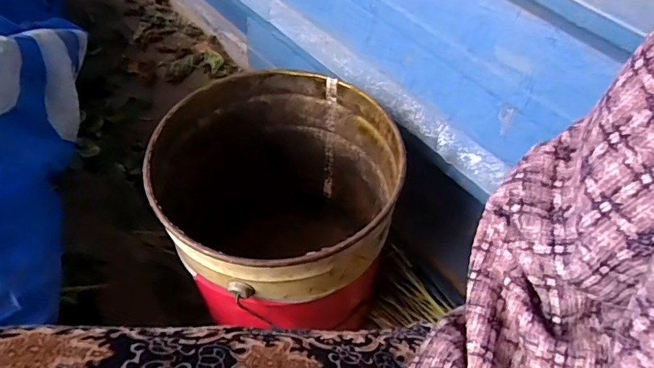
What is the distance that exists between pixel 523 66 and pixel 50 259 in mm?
527

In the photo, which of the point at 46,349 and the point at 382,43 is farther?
the point at 382,43

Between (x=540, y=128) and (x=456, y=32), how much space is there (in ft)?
0.465

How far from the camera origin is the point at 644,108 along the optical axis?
17.4 cm

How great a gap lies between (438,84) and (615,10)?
23.3cm

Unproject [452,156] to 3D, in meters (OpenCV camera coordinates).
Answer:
(0.161, -0.035, 0.606)

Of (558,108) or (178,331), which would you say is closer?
(178,331)

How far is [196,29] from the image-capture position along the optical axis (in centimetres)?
125.3

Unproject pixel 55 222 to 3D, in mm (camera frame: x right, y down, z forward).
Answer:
(-288, 40, 500)

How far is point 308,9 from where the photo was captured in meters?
0.721

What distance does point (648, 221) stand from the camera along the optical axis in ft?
0.590

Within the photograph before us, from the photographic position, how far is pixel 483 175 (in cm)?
58.3

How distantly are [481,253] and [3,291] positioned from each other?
42.8cm

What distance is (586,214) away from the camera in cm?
19.4

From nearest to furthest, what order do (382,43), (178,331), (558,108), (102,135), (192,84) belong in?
1. (178,331)
2. (558,108)
3. (382,43)
4. (102,135)
5. (192,84)

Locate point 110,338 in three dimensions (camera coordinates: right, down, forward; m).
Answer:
(-0.093, 0.066, 0.203)

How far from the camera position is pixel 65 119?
0.635m

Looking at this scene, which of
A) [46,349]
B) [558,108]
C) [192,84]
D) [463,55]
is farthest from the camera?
[192,84]

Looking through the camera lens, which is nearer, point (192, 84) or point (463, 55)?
point (463, 55)

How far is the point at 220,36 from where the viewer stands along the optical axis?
1.193m

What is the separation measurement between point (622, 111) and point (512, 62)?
0.339 m

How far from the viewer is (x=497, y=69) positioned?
514 mm

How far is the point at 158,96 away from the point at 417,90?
0.736 meters
